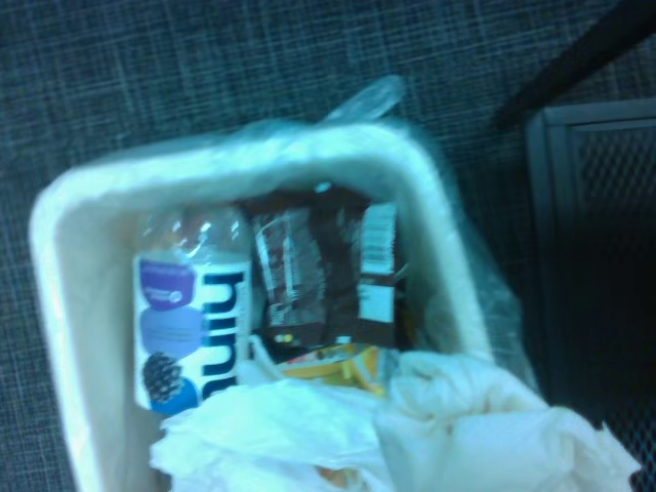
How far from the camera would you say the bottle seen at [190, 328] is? 36.9 cm
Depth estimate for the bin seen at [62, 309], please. 35.4 cm
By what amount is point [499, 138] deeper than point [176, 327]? 29.8 cm
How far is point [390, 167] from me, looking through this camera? 32.3 cm
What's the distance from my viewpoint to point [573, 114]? 61.6 cm
